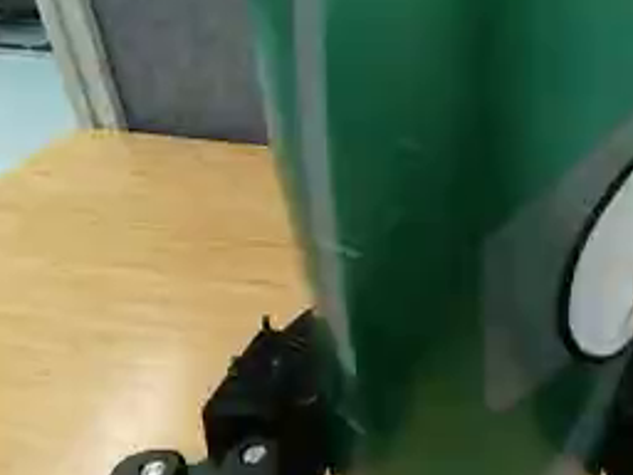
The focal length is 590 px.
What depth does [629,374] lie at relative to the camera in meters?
0.14

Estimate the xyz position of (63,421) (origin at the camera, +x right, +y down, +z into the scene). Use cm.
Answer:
(-13.5, 10.0, 37.7)

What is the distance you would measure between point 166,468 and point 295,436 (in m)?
0.03

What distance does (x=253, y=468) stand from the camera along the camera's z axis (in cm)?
12.8

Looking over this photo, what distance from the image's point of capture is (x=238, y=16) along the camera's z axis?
56.9 cm

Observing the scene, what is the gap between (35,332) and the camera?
438mm

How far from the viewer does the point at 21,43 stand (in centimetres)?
306.7

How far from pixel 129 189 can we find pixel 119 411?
9.90 inches

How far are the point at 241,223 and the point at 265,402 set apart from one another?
37.9cm

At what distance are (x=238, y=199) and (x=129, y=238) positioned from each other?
9.0cm

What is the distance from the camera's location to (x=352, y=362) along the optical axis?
0.12 metres

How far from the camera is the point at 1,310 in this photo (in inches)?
18.11

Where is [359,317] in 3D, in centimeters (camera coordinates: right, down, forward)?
(0.7, 1.3, 9.9)

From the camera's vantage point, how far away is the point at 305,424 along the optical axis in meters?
0.14

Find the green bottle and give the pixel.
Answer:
(448,105)
